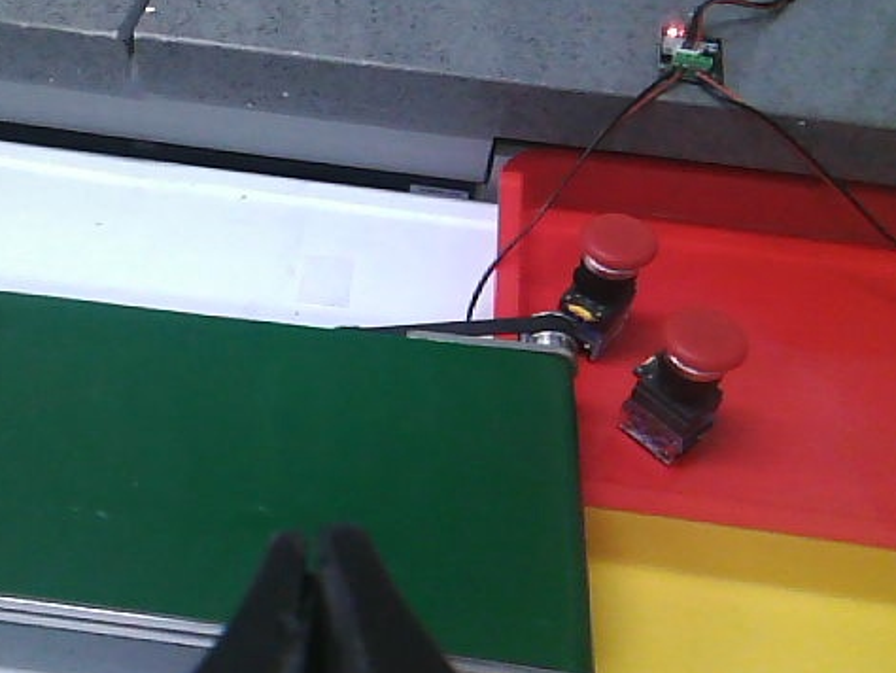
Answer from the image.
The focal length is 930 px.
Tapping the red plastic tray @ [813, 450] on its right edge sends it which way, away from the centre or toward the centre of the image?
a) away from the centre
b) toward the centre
b
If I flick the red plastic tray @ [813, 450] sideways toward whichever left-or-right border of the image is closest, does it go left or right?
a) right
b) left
a
